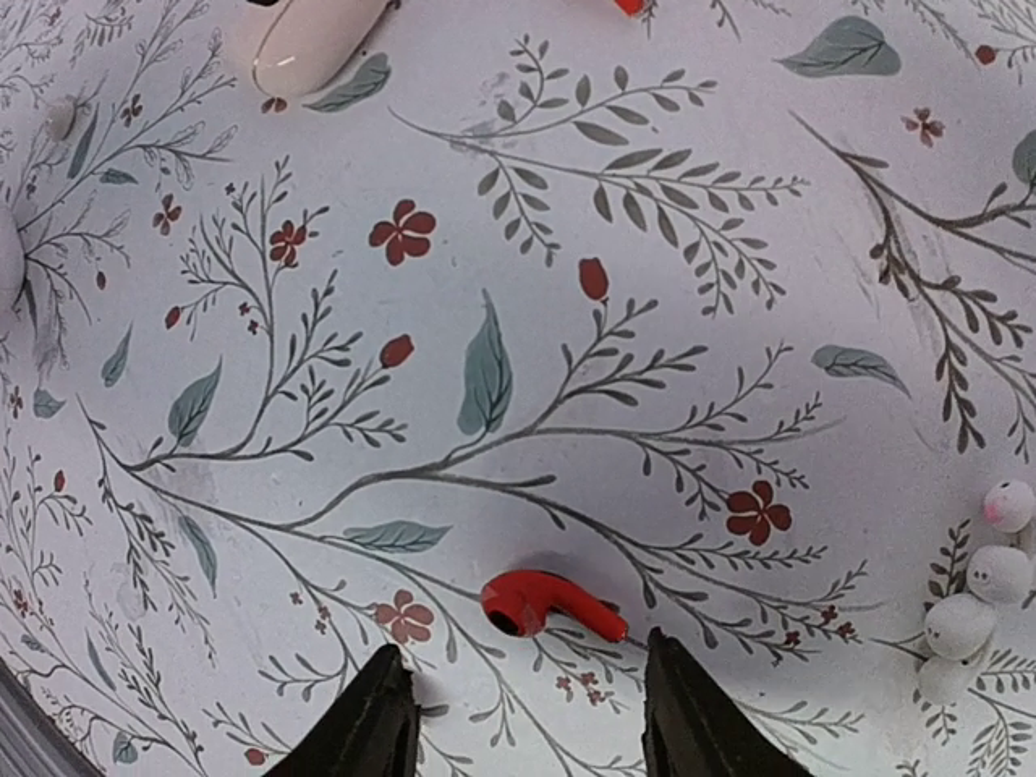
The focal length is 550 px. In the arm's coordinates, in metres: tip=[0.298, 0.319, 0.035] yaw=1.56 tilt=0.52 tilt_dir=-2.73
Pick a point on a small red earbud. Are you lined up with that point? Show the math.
Small red earbud: pixel (520, 598)
Spot straight below the gripper: (549, 625)
Error right in the picture ≈ -0.006 m
Error up in the picture ≈ 0.008 m
Picture right, in the arm's axes = (cos(yaw), sin(yaw)) = (cos(1.56), sin(1.56)) = (0.011, 1.000)
Picture up, in the arm's axes = (-sin(yaw), cos(yaw)) = (-1.000, 0.011)
Move = error right · picture right + error up · picture up = -0.006 · (0.011, 1.000) + 0.008 · (-1.000, 0.011) = (-0.008, -0.006) m
New position = tip + move = (0.298, 0.319) + (-0.008, -0.006) = (0.290, 0.313) m
Length of the move = √((-0.008)² + (-0.006)²) = 0.010 m
Lined up (within 0.02 m)? 0.010 < 0.02, so yes
